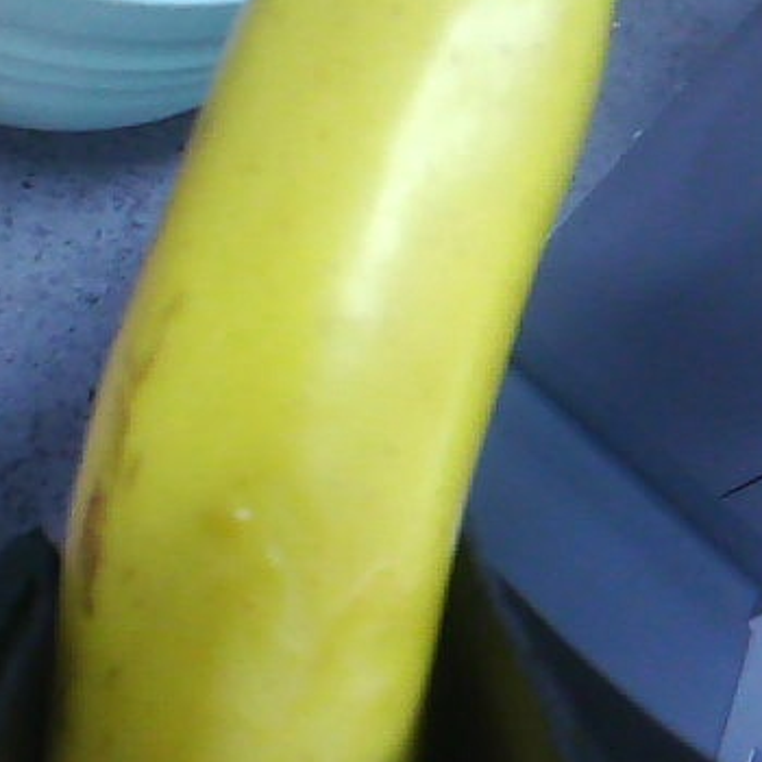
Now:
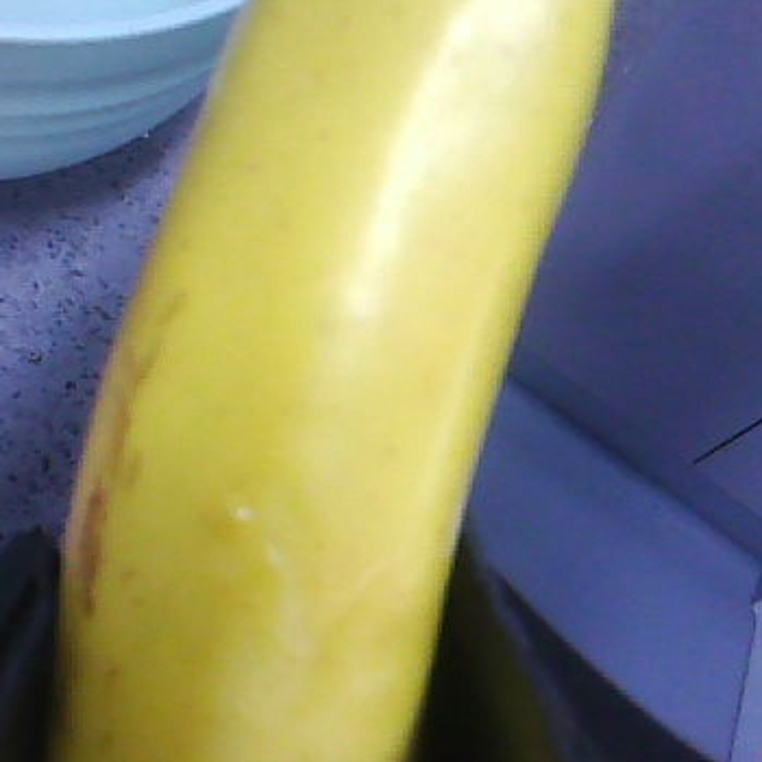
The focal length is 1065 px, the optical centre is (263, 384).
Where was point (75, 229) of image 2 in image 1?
[140, 185]
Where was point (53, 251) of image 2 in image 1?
[118, 203]
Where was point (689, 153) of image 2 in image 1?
[750, 182]
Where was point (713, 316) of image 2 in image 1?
[758, 348]
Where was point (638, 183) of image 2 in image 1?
[697, 207]
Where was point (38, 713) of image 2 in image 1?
on the gripper
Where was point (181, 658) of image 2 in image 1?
moved
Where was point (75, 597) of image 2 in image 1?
on the gripper
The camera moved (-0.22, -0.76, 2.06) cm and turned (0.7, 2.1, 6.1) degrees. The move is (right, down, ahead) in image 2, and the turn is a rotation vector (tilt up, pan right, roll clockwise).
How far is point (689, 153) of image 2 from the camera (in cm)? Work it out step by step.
Match in image 1: (750, 182)
Lens distortion: small
With the camera's turn undone = (750, 182) rotated by (-0.7, -2.1, -6.1) degrees = (680, 151)
Shift in x = 680 - 689 = -9 px, too small to triangulate
Estimated depth ≈ 103.8 cm
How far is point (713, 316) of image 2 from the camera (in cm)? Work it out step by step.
Match in image 1: (758, 348)
Lens distortion: small
With the camera's turn undone = (758, 348) rotated by (-0.7, -2.1, -6.1) degrees = (705, 312)
Shift in x = 705 - 713 = -8 px, too small to triangulate
Estimated depth ≈ 119.8 cm
